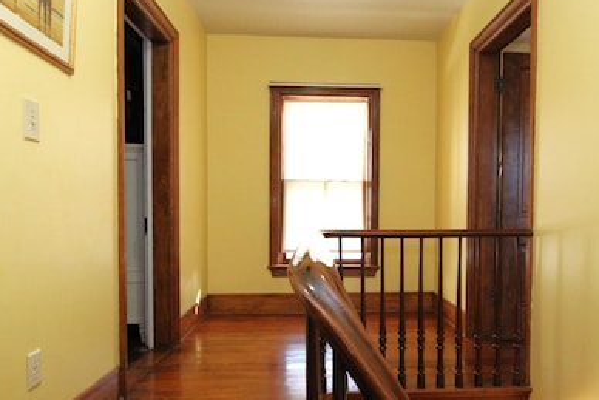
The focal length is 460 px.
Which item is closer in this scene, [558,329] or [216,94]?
[558,329]

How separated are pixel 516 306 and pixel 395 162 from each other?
178 cm

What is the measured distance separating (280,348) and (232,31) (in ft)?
9.41

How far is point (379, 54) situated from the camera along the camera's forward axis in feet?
14.5

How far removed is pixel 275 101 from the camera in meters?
4.41

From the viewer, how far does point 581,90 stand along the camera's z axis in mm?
1993

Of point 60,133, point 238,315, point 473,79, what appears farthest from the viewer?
point 238,315

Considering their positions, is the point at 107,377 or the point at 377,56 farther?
the point at 377,56

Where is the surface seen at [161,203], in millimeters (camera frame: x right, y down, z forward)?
(-940, 32, 3240)

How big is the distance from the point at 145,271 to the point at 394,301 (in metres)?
2.25

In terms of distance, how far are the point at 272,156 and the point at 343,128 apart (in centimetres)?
74

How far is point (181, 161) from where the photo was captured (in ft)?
11.5

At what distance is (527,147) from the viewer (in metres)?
3.26

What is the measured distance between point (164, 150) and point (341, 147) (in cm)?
181

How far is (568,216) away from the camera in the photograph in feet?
6.72

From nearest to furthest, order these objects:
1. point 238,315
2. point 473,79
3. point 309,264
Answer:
point 309,264 → point 473,79 → point 238,315

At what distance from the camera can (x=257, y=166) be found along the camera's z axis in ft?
14.5

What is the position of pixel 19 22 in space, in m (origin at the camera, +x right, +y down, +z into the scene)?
(-0.89, -0.56, 1.59)

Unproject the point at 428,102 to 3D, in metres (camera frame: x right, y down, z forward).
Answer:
(1.25, -0.93, 4.40)

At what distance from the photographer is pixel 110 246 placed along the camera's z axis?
226 centimetres

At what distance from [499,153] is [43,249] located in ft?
9.45

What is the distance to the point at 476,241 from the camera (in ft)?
10.1

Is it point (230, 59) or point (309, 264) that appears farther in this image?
point (230, 59)
